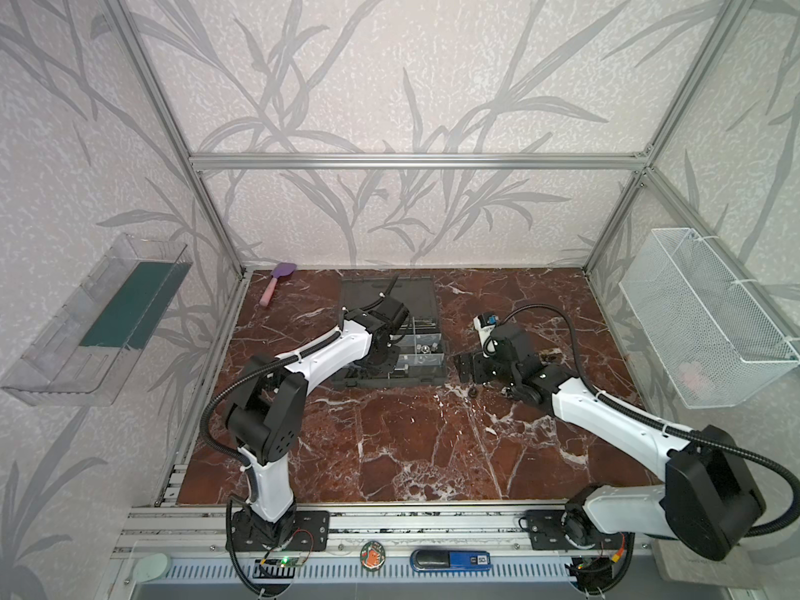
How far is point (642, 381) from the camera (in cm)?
102.8
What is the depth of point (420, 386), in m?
0.960
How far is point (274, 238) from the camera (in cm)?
118.9
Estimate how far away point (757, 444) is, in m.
0.704
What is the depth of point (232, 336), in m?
1.077
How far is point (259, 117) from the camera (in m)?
0.898
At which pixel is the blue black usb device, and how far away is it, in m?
(426, 559), 0.673 m
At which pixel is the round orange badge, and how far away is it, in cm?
(373, 553), 72.4 cm
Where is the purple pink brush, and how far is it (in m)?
(284, 268), 1.255 m
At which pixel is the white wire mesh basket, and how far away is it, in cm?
(734, 355), 60.9 cm
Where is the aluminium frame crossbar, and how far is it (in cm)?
(607, 162), 96.5 cm
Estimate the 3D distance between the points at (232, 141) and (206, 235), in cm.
29.6
